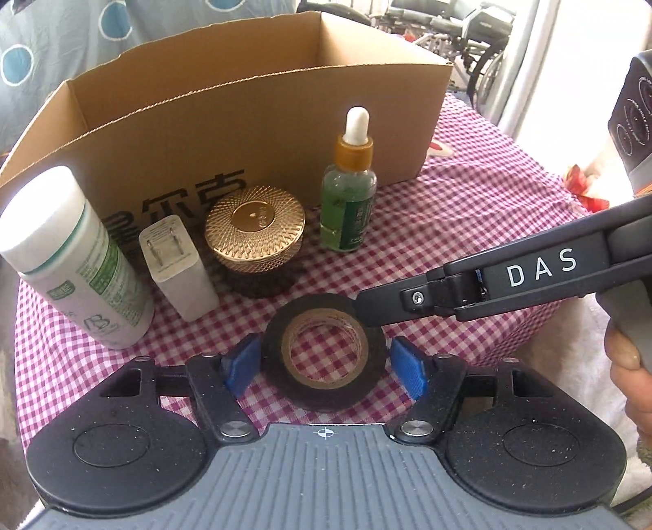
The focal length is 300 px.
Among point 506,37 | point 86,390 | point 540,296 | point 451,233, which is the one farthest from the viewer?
point 506,37

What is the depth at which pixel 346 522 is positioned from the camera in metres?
0.035

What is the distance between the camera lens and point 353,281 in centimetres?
19.0

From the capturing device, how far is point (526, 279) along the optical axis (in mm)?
69

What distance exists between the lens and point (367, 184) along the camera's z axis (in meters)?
0.162

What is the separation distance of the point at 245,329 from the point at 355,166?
10.8cm

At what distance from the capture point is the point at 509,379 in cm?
7.3

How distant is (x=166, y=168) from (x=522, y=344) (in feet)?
1.263

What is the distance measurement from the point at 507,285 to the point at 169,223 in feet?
0.525

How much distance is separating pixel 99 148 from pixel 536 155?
4.268 ft

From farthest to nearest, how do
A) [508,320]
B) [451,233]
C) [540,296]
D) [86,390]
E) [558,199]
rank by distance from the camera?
[558,199], [451,233], [508,320], [86,390], [540,296]

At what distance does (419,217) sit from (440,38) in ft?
3.524

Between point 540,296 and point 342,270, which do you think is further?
point 342,270

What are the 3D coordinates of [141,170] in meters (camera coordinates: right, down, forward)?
(-0.095, -0.050, 0.131)

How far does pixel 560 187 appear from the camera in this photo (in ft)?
0.892

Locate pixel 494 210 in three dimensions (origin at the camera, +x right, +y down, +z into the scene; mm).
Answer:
(147, -51, 237)

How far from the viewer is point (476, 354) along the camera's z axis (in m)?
0.165

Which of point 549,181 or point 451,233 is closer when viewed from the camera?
point 451,233

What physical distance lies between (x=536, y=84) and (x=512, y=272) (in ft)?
3.984

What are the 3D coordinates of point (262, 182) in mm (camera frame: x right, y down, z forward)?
(-40, -53, 180)

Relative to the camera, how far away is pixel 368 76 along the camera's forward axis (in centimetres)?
14.8

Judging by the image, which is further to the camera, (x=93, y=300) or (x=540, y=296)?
(x=93, y=300)

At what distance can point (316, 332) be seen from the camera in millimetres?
167
